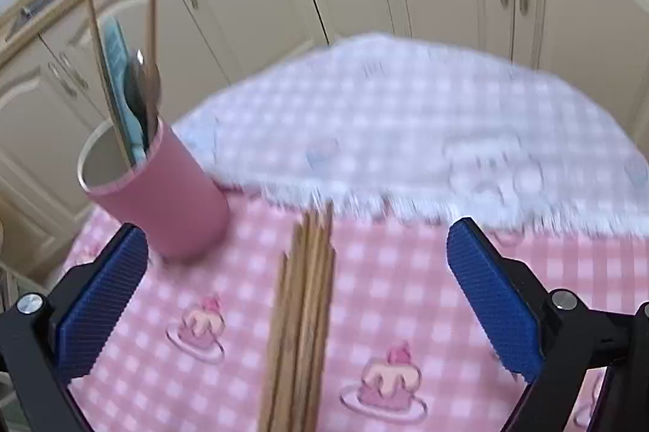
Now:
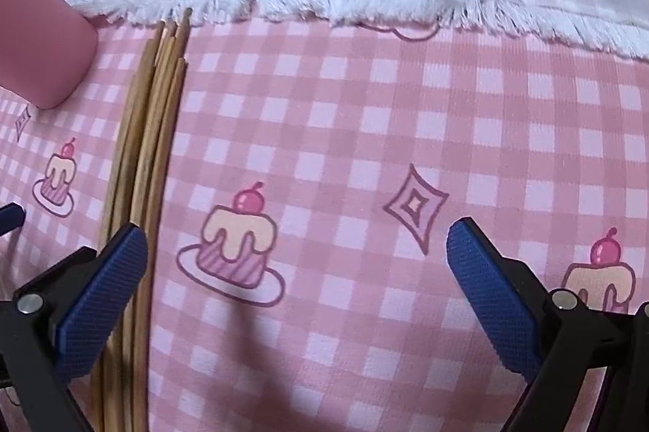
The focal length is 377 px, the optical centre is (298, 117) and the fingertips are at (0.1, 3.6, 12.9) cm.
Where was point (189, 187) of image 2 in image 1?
[348, 346]
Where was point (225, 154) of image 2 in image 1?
[377, 323]
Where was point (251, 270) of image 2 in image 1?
[402, 401]
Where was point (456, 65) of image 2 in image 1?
[534, 259]
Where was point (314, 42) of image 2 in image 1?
[439, 243]
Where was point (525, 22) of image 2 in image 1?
[578, 225]
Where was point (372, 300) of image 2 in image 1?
[483, 408]
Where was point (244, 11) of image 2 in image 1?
[382, 212]
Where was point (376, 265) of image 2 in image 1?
[485, 389]
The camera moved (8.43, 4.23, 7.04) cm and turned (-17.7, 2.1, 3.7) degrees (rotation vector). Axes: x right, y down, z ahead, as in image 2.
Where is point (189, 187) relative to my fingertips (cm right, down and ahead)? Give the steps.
In image 1: (348, 346)
Lens distortion: too large to triangulate
Depth by eye ≈ 17.5 cm
Right of the camera ≈ -5.3 cm
Down from the camera ≈ 3.4 cm
Offset = (right, down, depth) - fingertips = (-5.3, 3.4, 17.5) - (0.1, 3.6, 12.9) = (-5.4, -0.2, 4.6) cm
Between the fingers? no
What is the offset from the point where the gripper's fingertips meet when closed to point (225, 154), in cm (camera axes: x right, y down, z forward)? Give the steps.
In image 1: (377, 323)
Lens distortion: too large to triangulate
Depth by eye ≈ 17.6 cm
Right of the camera = (x - centre x) · depth / focal length = (225 - 298) · 17.6 / 377 = -3.4 cm
Down from the camera = (y - centre y) · depth / focal length = (154 - 117) · 17.6 / 377 = 1.7 cm
Offset = (right, down, depth) - fingertips = (-3.4, 1.7, 17.6) - (0.1, 3.6, 12.9) = (-3.5, -1.9, 4.7) cm
Between the fingers? no
